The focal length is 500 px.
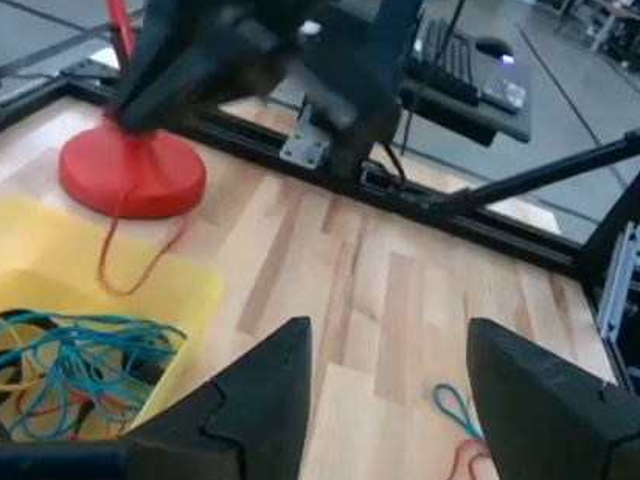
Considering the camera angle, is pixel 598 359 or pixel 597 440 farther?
pixel 598 359

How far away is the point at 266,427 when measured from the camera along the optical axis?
67 millimetres

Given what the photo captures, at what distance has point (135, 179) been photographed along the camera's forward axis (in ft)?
1.714

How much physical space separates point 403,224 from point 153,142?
319 mm

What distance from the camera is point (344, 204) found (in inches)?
25.62

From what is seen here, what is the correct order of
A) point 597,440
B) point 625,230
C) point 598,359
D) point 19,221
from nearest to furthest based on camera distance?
point 597,440, point 19,221, point 598,359, point 625,230

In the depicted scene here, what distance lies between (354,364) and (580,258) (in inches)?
15.62

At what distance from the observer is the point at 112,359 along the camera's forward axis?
369 millimetres

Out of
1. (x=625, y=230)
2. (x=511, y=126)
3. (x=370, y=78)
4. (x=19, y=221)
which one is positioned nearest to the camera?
(x=370, y=78)

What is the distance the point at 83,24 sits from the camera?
304.5 cm

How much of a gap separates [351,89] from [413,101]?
0.748 meters

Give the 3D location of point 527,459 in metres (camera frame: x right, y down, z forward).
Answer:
(0.033, 0.035, 0.076)

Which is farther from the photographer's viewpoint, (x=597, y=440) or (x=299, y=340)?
(x=299, y=340)

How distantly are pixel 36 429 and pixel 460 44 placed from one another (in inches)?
44.15

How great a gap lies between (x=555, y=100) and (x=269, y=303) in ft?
14.468

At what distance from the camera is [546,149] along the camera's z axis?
125.73 inches

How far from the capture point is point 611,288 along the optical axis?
23.92 inches

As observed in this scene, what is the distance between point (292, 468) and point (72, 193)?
493 mm

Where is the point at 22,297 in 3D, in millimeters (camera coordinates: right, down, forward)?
(-233, 45, 403)

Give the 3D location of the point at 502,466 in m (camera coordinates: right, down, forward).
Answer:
(0.032, 0.040, 0.086)

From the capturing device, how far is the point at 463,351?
499mm

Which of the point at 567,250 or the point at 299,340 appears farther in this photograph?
the point at 567,250

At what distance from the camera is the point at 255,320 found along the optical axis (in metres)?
0.455
